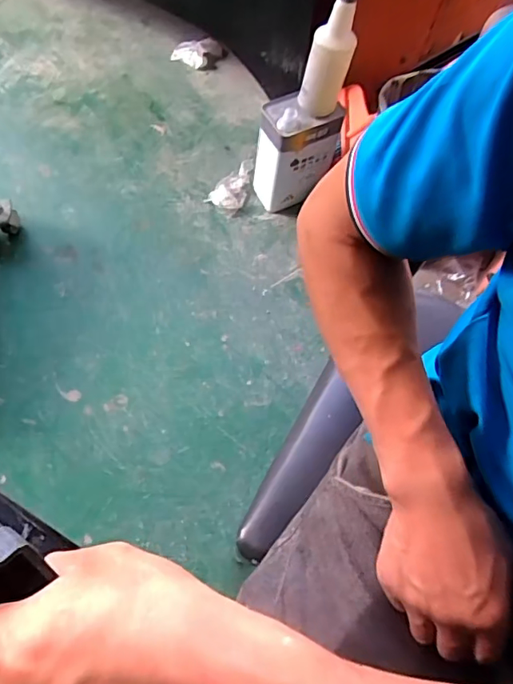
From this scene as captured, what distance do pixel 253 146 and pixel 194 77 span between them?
30.9 centimetres

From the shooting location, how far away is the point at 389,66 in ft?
4.080

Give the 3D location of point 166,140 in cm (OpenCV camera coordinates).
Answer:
(-24.6, -55.2, 134.9)

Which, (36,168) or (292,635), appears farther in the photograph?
(36,168)

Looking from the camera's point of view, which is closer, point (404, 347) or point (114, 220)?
point (404, 347)

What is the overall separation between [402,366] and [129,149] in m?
1.172

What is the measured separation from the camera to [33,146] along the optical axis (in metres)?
1.295

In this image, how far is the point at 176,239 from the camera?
1.240 metres

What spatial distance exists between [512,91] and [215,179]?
3.759 feet

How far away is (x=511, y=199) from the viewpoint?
0.912 ft

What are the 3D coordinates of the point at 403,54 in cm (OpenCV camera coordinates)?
(35.8, -70.1, 121.5)

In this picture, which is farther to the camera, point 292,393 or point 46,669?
point 292,393

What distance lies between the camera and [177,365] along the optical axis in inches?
43.76

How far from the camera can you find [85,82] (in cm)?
140.2

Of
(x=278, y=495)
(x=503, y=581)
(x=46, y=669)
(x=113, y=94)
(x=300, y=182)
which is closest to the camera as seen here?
(x=46, y=669)

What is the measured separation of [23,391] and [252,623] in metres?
0.970

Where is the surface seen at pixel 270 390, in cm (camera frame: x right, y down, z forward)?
(2.9, 10.1, 109.8)

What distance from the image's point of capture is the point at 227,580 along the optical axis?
95.1 centimetres

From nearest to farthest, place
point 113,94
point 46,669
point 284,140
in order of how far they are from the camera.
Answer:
point 46,669 < point 284,140 < point 113,94

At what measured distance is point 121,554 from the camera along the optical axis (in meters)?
0.232

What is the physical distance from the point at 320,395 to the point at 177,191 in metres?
0.859

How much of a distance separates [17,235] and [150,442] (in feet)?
1.984

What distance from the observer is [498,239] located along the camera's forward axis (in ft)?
1.007
